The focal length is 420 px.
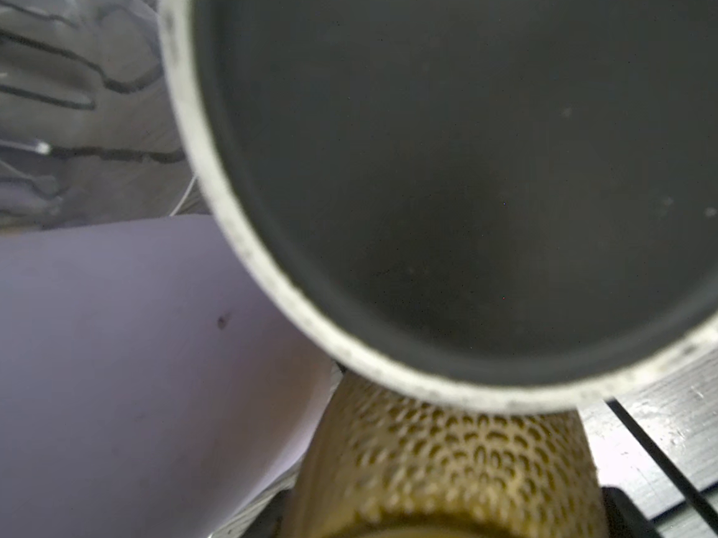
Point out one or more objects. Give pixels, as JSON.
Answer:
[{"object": "black mug", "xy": [523, 135]}]

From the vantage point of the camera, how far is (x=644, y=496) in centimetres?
15.8

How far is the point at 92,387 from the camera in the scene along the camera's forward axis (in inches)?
3.22

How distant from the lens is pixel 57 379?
7.9 cm

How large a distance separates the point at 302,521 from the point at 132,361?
44 millimetres

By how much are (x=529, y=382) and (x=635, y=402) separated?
15.0 centimetres

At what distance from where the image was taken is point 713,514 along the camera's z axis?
0.151 metres

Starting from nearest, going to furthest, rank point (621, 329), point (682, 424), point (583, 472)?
1. point (621, 329)
2. point (583, 472)
3. point (682, 424)

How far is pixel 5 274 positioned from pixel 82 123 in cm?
5.0

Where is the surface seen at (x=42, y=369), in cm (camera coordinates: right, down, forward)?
(-4.9, 1.5, 7.8)

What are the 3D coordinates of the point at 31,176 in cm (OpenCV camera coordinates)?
(-7.5, -2.0, 11.8)

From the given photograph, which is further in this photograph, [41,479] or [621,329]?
[41,479]

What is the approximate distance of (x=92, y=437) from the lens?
0.259ft

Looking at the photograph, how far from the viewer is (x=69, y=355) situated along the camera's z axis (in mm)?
82

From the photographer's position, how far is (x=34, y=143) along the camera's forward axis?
0.115 m

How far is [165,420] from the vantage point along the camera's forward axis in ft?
0.293

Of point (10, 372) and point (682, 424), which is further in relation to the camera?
point (682, 424)

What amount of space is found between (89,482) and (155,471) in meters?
0.011
